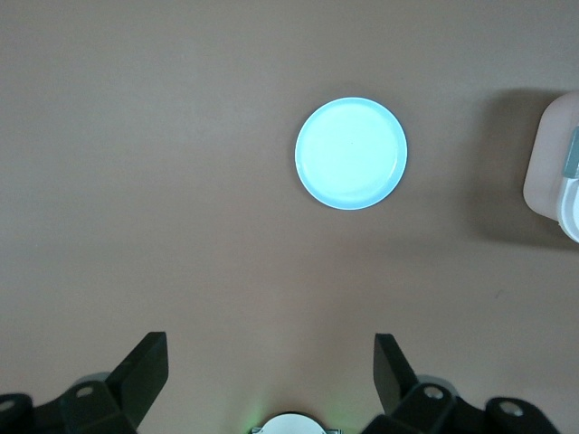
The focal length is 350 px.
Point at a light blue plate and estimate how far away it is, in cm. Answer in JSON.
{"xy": [350, 146], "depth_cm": 59.1}
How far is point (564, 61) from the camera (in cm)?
54.9
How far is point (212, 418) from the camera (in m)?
0.732
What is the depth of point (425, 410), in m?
0.096
